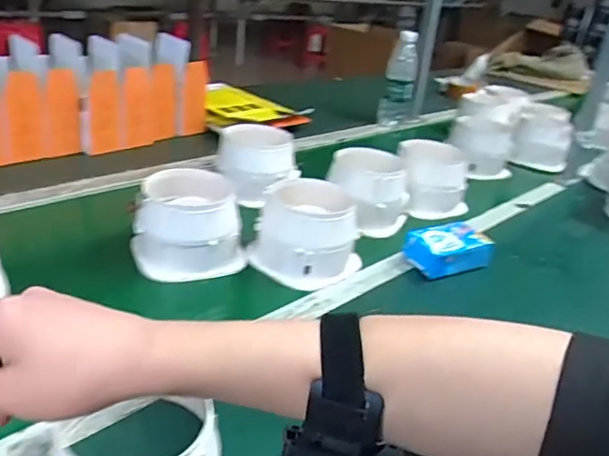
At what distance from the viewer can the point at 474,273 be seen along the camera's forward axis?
0.767m

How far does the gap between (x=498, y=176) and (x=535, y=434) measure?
0.995 meters

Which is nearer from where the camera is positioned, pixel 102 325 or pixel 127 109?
pixel 102 325

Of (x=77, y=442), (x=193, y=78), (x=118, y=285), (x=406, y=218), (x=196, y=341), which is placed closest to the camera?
(x=196, y=341)

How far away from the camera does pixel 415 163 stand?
937 millimetres

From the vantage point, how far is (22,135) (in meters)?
0.885

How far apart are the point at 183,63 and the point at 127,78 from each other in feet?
0.417

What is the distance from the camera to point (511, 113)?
4.355 feet

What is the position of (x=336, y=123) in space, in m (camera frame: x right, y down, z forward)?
(0.125, -0.402, 2.141)

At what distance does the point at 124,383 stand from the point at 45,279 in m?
0.599

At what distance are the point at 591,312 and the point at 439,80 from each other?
1.151 m

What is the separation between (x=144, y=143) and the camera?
40.95 inches

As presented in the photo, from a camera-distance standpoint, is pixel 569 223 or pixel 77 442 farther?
pixel 569 223

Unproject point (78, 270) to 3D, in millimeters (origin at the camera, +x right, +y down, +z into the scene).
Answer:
(-337, 63, 827)

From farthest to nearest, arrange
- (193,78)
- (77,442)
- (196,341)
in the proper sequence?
(193,78), (77,442), (196,341)

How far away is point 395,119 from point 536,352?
3.890 feet

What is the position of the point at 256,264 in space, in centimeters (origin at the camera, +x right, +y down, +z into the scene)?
(-6.3, 4.9, 73.2)

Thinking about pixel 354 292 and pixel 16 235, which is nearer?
pixel 354 292

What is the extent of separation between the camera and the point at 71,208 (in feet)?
3.298

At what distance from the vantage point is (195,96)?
106.4 centimetres

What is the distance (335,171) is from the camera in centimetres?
86.6

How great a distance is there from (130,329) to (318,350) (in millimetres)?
96

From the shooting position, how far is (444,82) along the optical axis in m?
1.803
